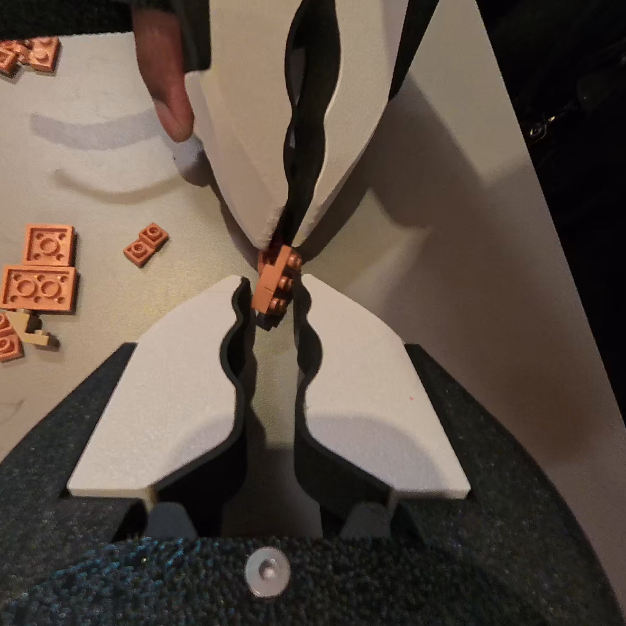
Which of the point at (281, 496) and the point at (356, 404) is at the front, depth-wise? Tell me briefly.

Closer: the point at (356, 404)

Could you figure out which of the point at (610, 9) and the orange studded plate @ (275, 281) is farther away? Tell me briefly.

The point at (610, 9), I'd say.

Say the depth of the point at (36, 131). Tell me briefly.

Looks like 142mm.

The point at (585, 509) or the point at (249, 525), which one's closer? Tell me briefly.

The point at (249, 525) is closest.

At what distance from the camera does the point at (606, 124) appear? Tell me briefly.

Maybe 166mm.

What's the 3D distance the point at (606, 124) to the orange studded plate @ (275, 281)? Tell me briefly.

It's about 148mm.

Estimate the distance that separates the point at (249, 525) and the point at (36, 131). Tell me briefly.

Estimated: 171mm.

